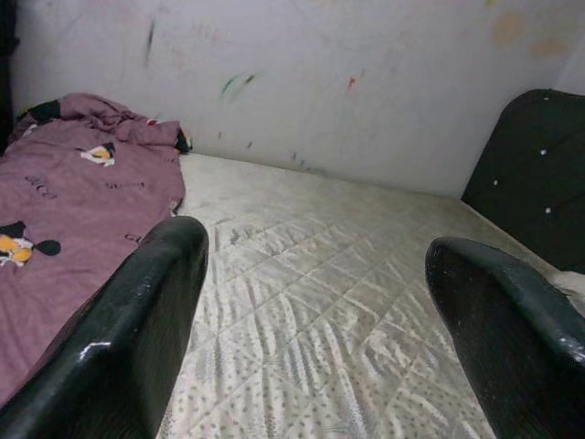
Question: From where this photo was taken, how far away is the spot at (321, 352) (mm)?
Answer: about 635 millimetres

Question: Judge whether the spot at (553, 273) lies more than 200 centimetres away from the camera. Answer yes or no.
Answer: no

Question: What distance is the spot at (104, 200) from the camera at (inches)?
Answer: about 32.8 inches

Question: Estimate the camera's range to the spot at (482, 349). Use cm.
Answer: about 7.8 centimetres

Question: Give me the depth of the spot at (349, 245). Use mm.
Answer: about 1011 millimetres

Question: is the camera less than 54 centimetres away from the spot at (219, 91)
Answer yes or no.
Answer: no

